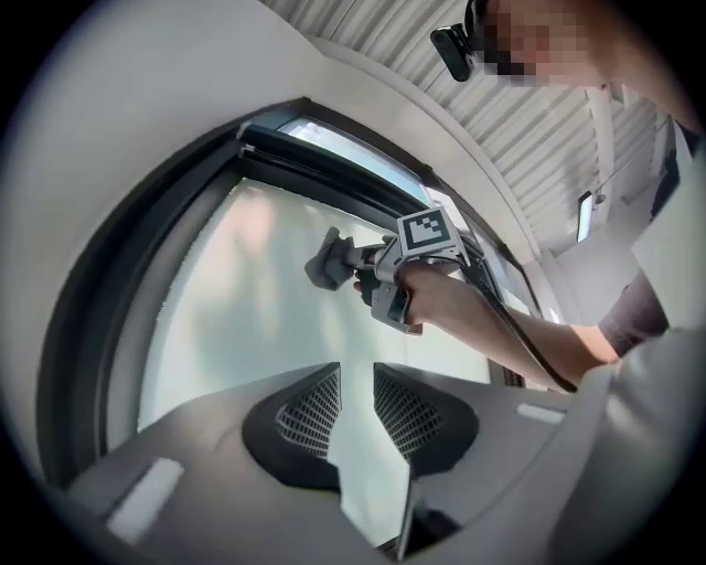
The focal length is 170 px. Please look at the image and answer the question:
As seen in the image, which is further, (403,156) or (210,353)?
(403,156)

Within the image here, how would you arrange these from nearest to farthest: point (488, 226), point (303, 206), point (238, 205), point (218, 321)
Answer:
point (218, 321) < point (238, 205) < point (303, 206) < point (488, 226)

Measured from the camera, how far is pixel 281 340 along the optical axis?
21.6 cm

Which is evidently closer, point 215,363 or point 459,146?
point 215,363

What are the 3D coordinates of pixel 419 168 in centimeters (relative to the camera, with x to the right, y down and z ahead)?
(49.6, -86.8, 108.9)

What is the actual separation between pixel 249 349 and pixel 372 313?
0.17m

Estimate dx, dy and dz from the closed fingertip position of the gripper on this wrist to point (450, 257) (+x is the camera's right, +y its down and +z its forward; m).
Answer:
(0.112, -0.083, 0.082)

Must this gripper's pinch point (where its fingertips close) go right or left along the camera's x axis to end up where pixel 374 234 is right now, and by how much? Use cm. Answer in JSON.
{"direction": "right", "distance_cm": 4.4}

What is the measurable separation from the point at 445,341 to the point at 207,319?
0.49m

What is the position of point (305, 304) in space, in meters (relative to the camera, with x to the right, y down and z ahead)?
(-0.080, 0.037, 0.258)

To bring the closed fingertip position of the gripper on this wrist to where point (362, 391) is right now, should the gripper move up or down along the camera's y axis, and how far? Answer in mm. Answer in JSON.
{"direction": "down", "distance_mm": 121}

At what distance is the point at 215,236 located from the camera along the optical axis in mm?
226

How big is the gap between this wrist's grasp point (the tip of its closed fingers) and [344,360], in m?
0.16

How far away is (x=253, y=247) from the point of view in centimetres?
25.4

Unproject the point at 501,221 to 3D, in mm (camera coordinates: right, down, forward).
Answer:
(1710, -702, 1517)

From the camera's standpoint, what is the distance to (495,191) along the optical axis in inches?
48.21

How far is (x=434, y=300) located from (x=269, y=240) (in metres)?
0.28

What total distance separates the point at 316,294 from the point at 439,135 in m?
1.39

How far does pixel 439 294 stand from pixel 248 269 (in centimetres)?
27.3

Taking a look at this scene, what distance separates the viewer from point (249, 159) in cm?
24.7

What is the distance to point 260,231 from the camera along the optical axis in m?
0.28

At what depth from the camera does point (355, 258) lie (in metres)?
0.27

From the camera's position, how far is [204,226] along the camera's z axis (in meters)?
0.22

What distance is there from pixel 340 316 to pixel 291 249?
148 mm

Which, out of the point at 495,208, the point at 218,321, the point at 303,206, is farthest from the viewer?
the point at 495,208

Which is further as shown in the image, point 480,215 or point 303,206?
point 480,215

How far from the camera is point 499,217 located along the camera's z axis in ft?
4.86
